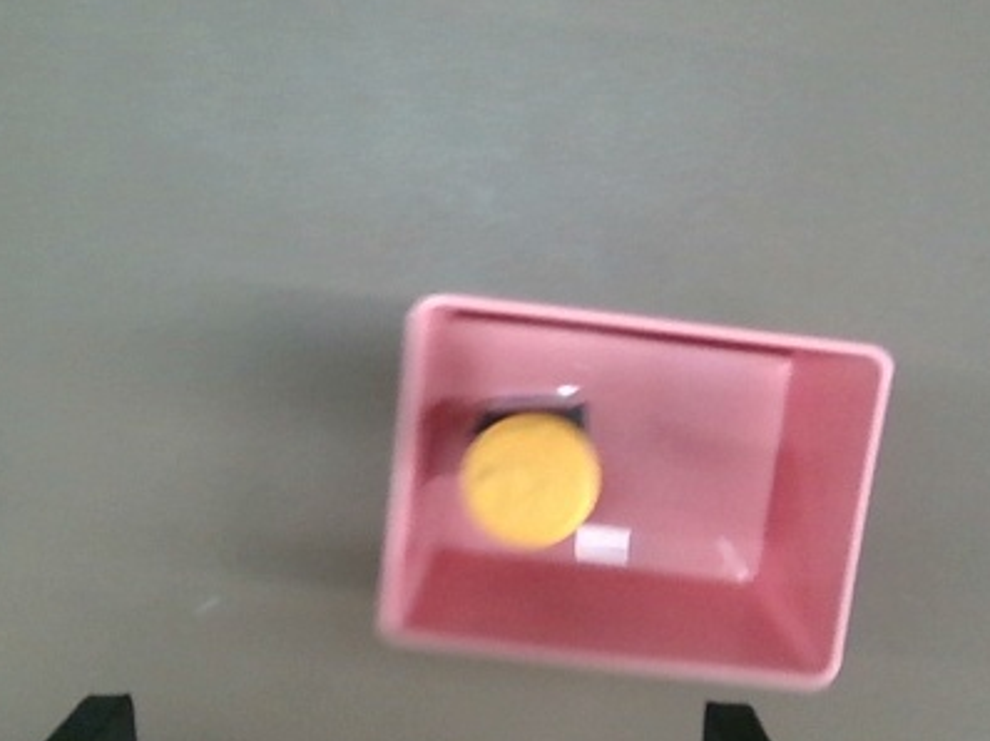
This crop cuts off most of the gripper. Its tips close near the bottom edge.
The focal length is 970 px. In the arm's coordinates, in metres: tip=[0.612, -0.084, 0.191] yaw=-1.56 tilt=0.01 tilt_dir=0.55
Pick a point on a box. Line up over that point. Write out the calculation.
Box: at (822, 525)
Where the gripper would land: (461, 480)
Offset right in the image ~ 0.120 m
Offset up in the image ~ -0.007 m
Image right, in the arm's axes = (cos(yaw), sin(yaw)) = (cos(-1.56), sin(-1.56)) = (0.011, -1.000)
Image up, in the arm's axes = (-sin(yaw), cos(yaw)) = (1.000, 0.011)
Move = offset right * image right + offset up * image up = 0.120 * (0.011, -1.000) + (-0.007) * (1.000, 0.011) = (-0.006, -0.120) m
Target = tip + move = (0.612, -0.084) + (-0.006, -0.120) = (0.606, -0.204) m
Length of the move = sqrt((-0.006)**2 + (-0.120)**2) = 0.120 m
Lined up already (within 0.02 m)? 0.120 >= 0.02, so no
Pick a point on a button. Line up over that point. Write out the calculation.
Button: at (528, 481)
Where the gripper would land: (461, 480)
Offset right in the image ~ 0.022 m
Offset up in the image ~ 0.018 m
Image right, in the arm's axes = (cos(yaw), sin(yaw)) = (cos(-1.56), sin(-1.56)) = (0.011, -1.000)
Image up, in the arm's axes = (-sin(yaw), cos(yaw)) = (1.000, 0.011)
Move = offset right * image right + offset up * image up = 0.022 * (0.011, -1.000) + 0.018 * (1.000, 0.011) = (0.018, -0.022) m
Target = tip + move = (0.612, -0.084) + (0.018, -0.022) = (0.630, -0.106) m
Length of the move = sqrt(0.018**2 + (-0.022)**2) = 0.028 m
Lined up already (within 0.02 m)? 0.028 >= 0.02, so no
